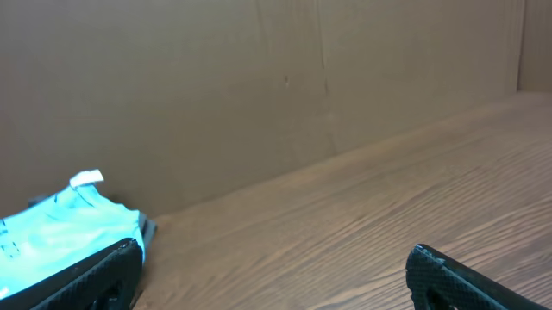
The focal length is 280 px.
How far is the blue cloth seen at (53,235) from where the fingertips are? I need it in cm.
About 44.1 cm from the blue cloth seen at (53,235).
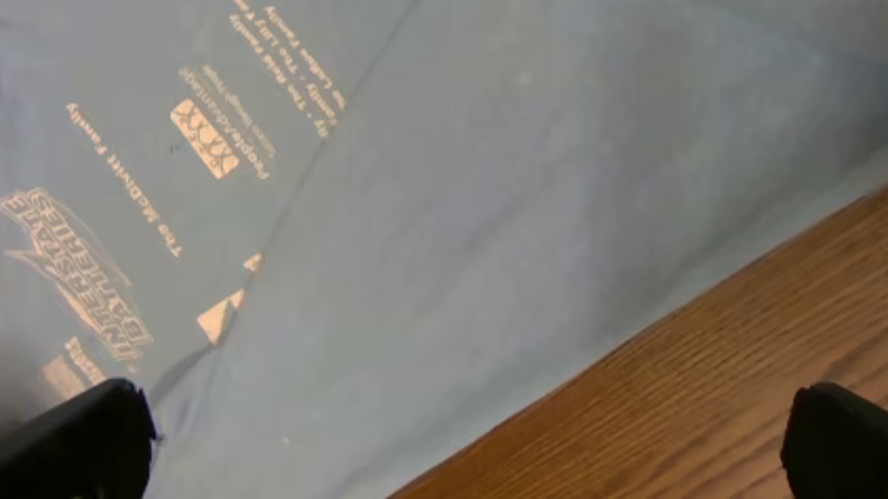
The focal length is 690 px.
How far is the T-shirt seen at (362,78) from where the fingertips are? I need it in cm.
About 21.1 cm from the T-shirt seen at (362,78).
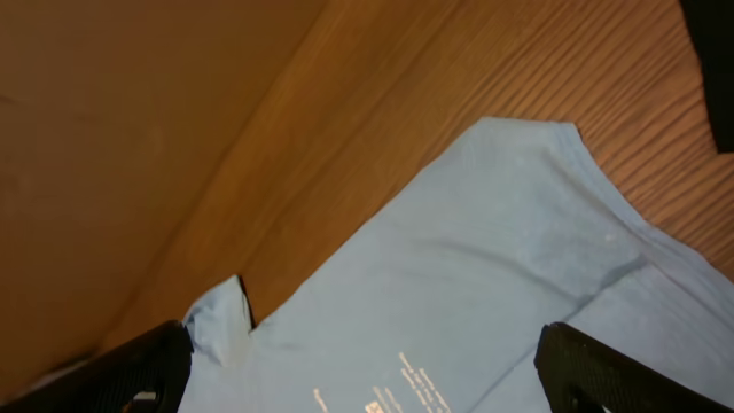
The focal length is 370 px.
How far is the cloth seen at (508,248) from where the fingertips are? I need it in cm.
About 26.8 cm from the cloth seen at (508,248).
